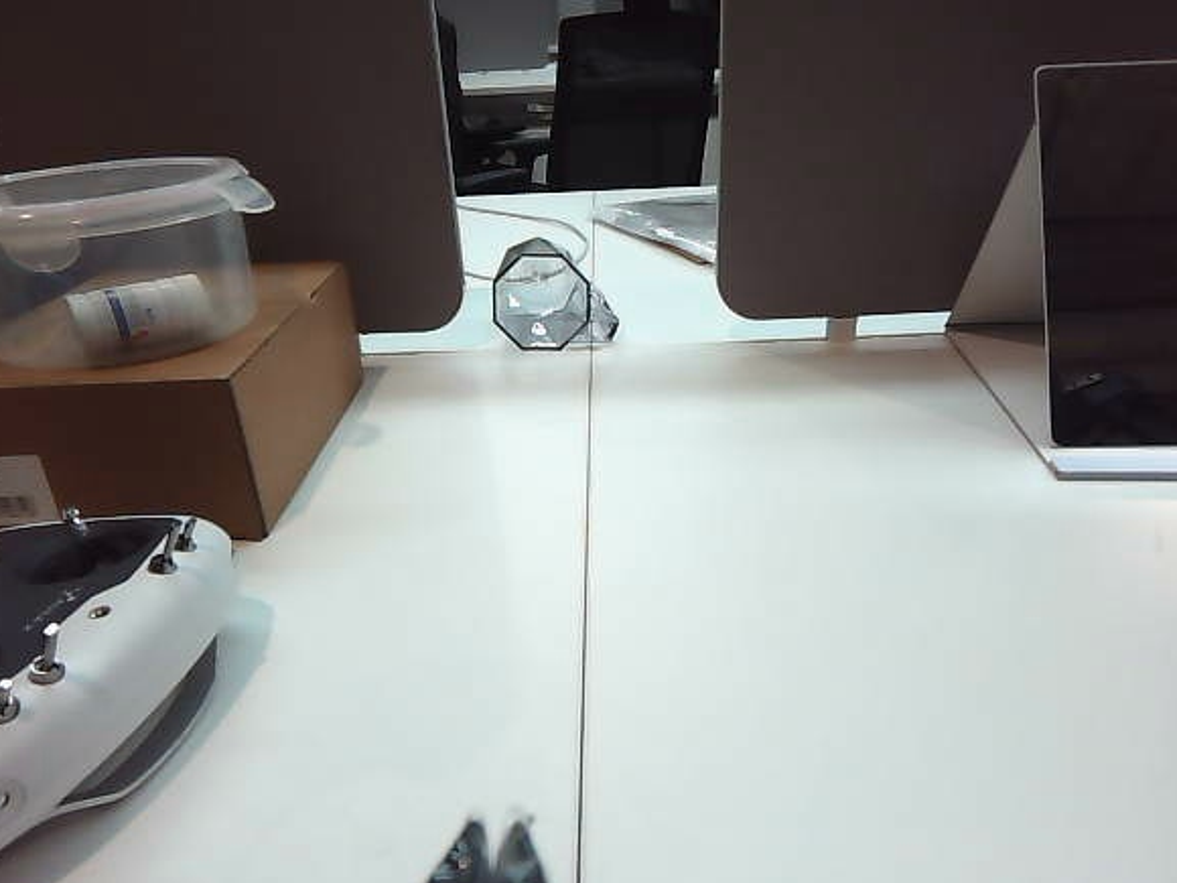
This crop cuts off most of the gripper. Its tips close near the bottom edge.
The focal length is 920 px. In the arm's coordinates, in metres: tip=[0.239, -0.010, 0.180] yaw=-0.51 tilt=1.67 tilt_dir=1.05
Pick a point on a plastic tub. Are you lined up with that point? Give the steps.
Plastic tub: pixel (114, 252)
Spot straight below the gripper: below the image
Error right in the image ~ -0.221 m
Error up in the image ~ 0.386 m
Image right, in the arm's axes = (cos(yaw), sin(yaw)) = (cos(-0.51), sin(-0.51)) = (0.873, -0.488)
Image up, in the arm's axes = (-sin(yaw), cos(yaw)) = (0.488, 0.873)
Move = error right * image right + error up * image up = -0.221 * (0.873, -0.488) + 0.386 * (0.488, 0.873) = (-0.005, 0.445) m
Goal = tip + move = (0.239, -0.010) + (-0.005, 0.445) = (0.234, 0.435) m
Distance to move = sqrt((-0.005)**2 + 0.445**2) = 0.445 m
Lined up (within 0.02 m)? 0.445 >= 0.02, so no
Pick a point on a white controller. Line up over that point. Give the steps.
White controller: pixel (43, 672)
Spot straight below the gripper: below the image
Error right in the image ~ -0.164 m
Error up in the image ~ 0.172 m
Image right, in the arm's axes = (cos(yaw), sin(yaw)) = (cos(-0.51), sin(-0.51)) = (0.873, -0.488)
Image up, in the arm's axes = (-sin(yaw), cos(yaw)) = (0.488, 0.873)
Move = error right * image right + error up * image up = -0.164 * (0.873, -0.488) + 0.172 * (0.488, 0.873) = (-0.059, 0.230) m
Goal = tip + move = (0.239, -0.010) + (-0.059, 0.230) = (0.180, 0.220) m
Distance to move = sqrt((-0.059)**2 + 0.230**2) = 0.237 m
Lined up already (within 0.02 m)? 0.237 >= 0.02, so no
